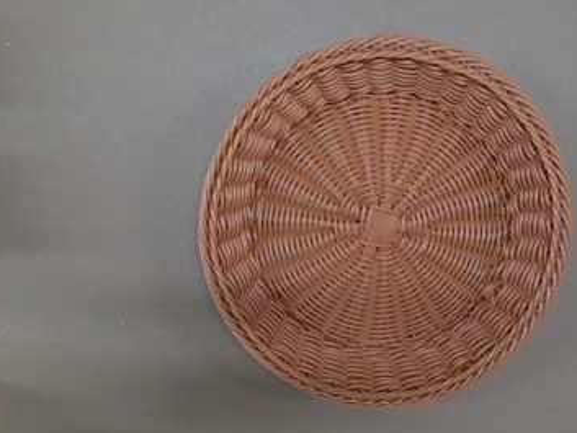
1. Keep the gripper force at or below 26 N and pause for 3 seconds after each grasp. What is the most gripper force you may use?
I may use at most 26 N of gripper force.
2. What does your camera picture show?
It shows an empty, round woven basket from above, resting on a plain grey surface.
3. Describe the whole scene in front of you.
A round, reddish-brown woven basket sits on a plain grey surface, seen from above. It has a braided rim and strands radiating from a small square at its center, and it looks empty. The left side of the surface is bare.
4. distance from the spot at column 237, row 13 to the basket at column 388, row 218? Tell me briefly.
Best guess: 8.3 inches.
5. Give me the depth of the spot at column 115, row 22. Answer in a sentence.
The camera is 21.7 inches from the spot at column 115, row 22.
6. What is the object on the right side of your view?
A round wicker basket
